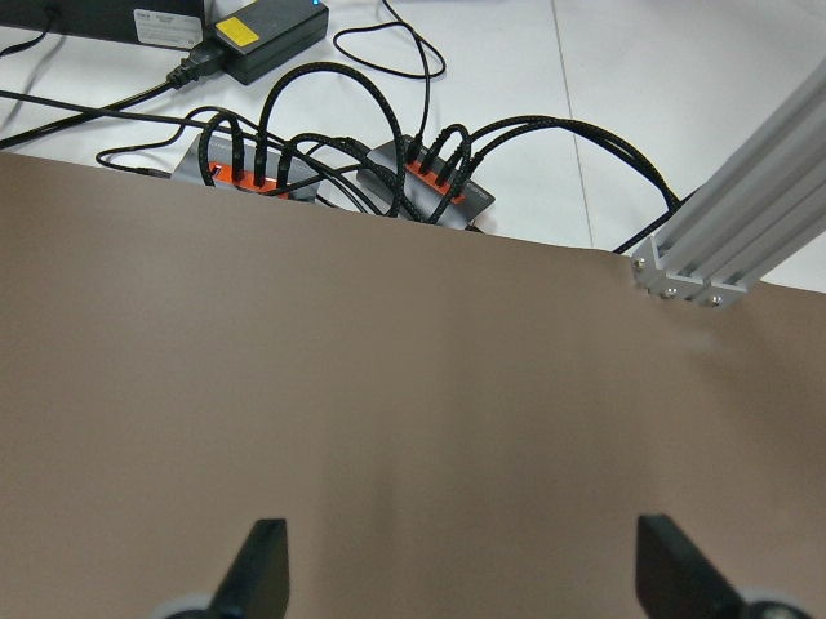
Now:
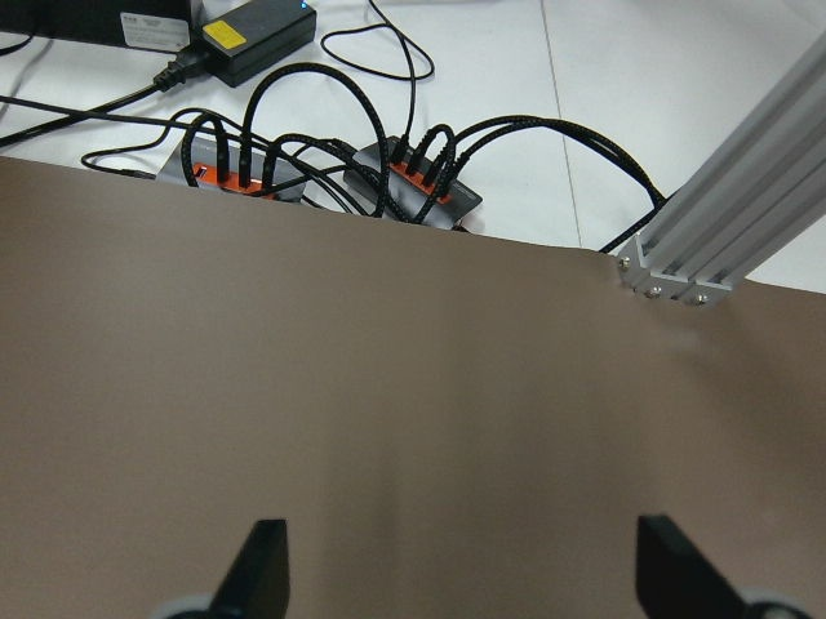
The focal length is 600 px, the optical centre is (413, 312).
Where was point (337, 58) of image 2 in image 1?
[350, 56]
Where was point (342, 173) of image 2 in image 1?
[356, 172]
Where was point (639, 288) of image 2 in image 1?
[654, 289]
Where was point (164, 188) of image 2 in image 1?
[179, 187]
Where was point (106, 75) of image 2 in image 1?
[119, 72]
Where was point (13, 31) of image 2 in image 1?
[27, 27]
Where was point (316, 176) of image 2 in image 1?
[331, 175]
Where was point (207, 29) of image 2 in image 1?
[220, 25]
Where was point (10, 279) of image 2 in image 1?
[28, 277]
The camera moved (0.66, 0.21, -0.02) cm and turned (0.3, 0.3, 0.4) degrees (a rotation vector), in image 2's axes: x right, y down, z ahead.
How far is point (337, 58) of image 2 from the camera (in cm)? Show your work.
Match in image 1: (350, 56)
Lens distortion: small
Without the rotation = (350, 56) rotated by (-0.3, -0.3, -0.4) degrees = (345, 60)
Shift in x = 345 - 337 = 8 px, too small to triangulate
Estimated depth ~ 53.9 cm
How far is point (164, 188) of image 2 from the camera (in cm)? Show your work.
Match in image 1: (179, 187)
Lens distortion: small
Without the rotation = (179, 187) rotated by (-0.3, -0.3, -0.4) degrees = (175, 192)
Shift in x = 175 - 164 = 11 px
Pixels from centre = 175 - 413 = -238 px
Depth = (focal length * move right - pixels from centre * move ahead) / shift = (600 * 0.66 - (-238) * (-0.02)) / 11 = (396 - 4.76) / 11 = 391.24 / 11 = 35.6 cm
